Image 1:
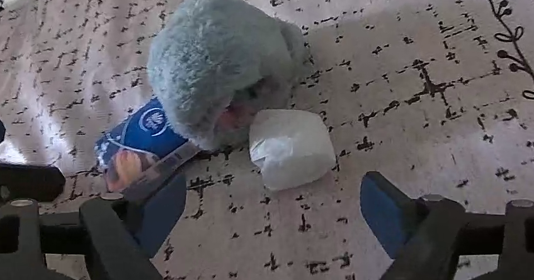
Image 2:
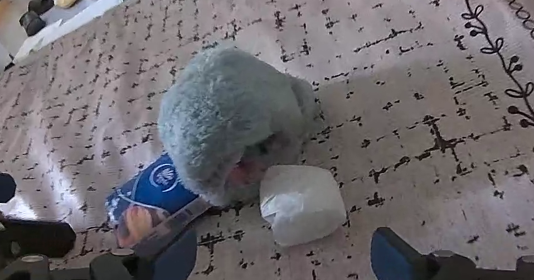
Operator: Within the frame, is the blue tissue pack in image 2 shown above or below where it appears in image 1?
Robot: below
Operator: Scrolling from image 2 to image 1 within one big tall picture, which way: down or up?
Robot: down
